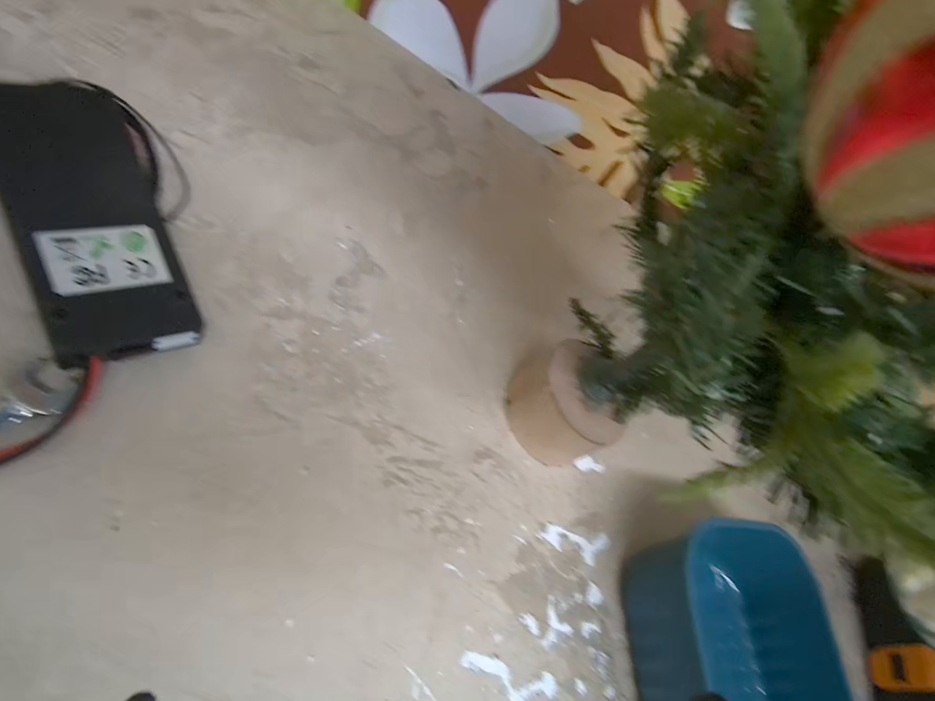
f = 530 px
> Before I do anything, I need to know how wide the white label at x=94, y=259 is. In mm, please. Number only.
31
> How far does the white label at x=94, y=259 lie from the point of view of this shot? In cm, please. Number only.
25.5
